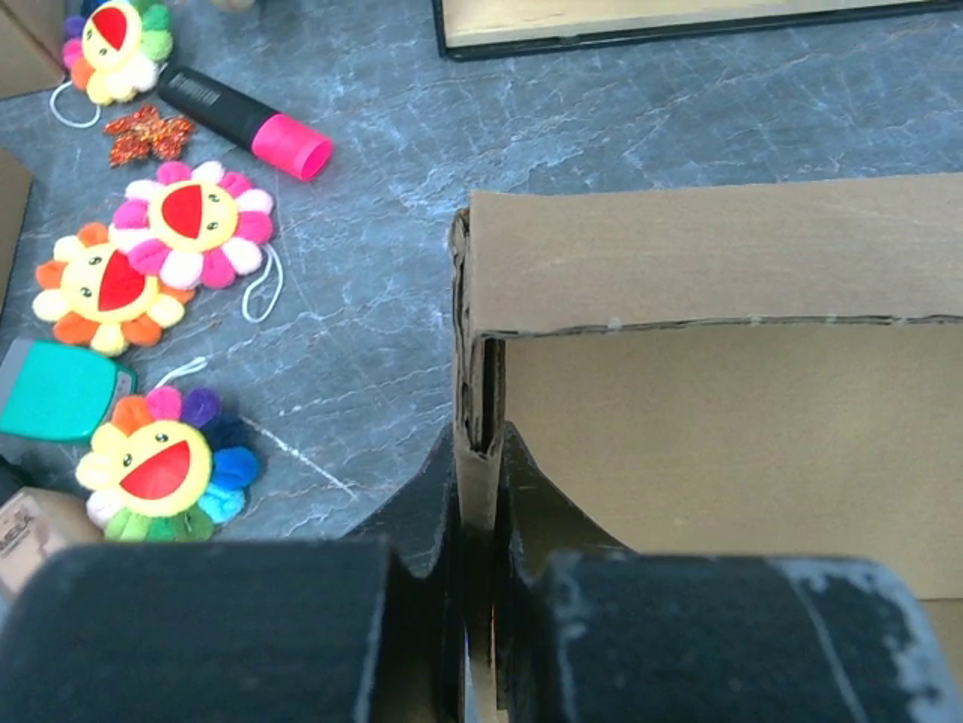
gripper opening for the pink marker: 2.5cm
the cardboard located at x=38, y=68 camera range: 32.0cm
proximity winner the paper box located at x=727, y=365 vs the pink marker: The paper box
